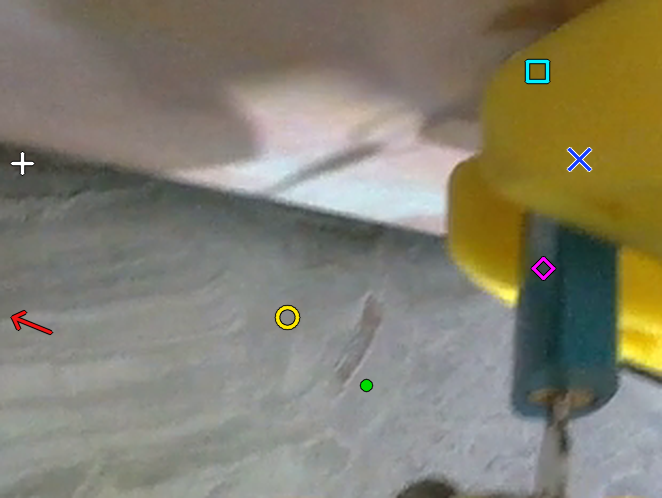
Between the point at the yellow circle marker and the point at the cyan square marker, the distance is 0.078 m.
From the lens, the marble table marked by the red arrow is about 0.114 m away.
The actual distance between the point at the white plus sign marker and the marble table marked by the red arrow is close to 0.022 m.
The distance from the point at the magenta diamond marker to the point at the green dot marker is 0.082 m.
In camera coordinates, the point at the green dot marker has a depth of 0.168 m.
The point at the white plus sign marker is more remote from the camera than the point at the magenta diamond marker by 0.031 m.
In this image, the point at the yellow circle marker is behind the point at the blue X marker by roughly 0.071 m.
